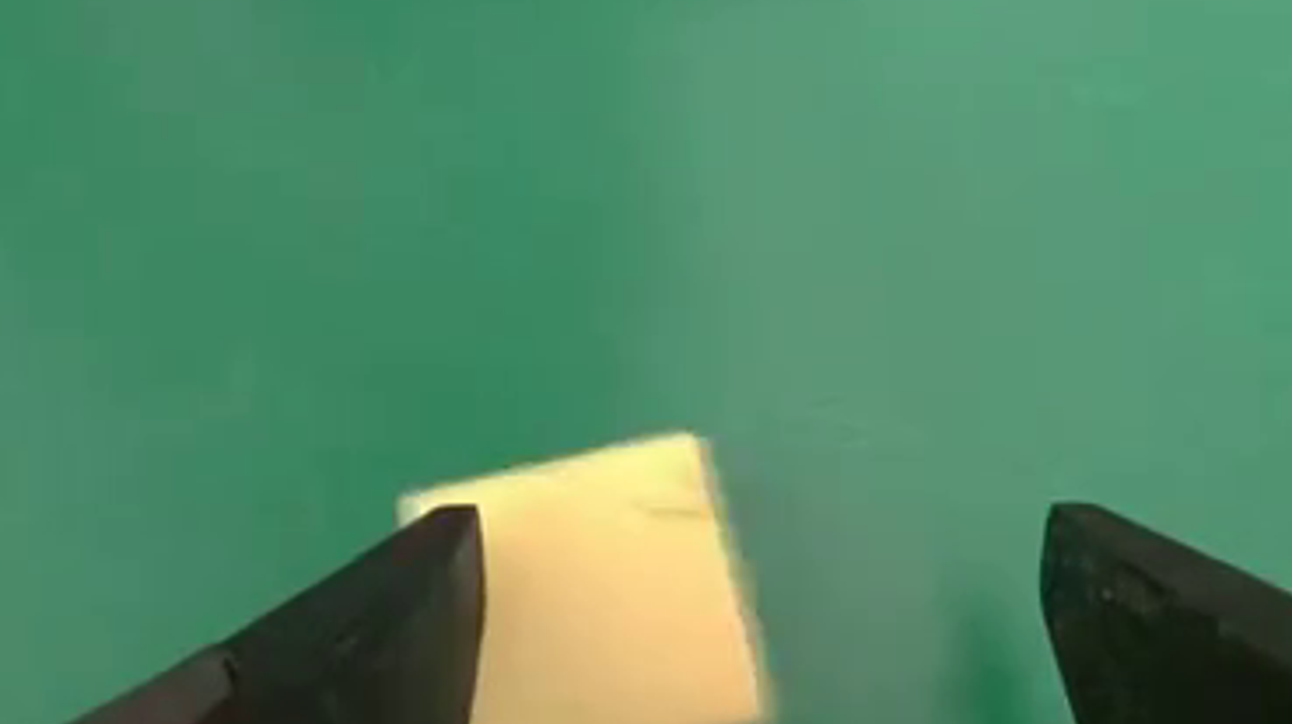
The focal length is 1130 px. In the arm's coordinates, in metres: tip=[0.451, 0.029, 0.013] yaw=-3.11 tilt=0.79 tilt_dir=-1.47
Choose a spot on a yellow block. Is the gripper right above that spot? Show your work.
Yellow block: at (572, 610)
Spot straight below the gripper: (755, 584)
Gap right in the picture: about -0.018 m
Gap up in the picture: about -0.005 m
Picture right, in the arm's axes = (cos(yaw), sin(yaw)) = (cos(-3.11), sin(-3.11)) = (-1.000, -0.032)
Picture up, in the arm's axes = (-sin(yaw), cos(yaw)) = (0.032, -1.000)
Move = gap right * picture right + gap up * picture up = -0.018 * (-1.000, -0.032) + (-0.005) * (0.032, -1.000) = (0.018, 0.006) m
New position = tip + move = (0.451, 0.029) + (0.018, 0.006) = (0.469, 0.035) m
Length of the move = sqrt(0.018^2 + 0.006^2) = 0.019 m
Lined up (within 0.02 m)? 0.019 < 0.02, so yes
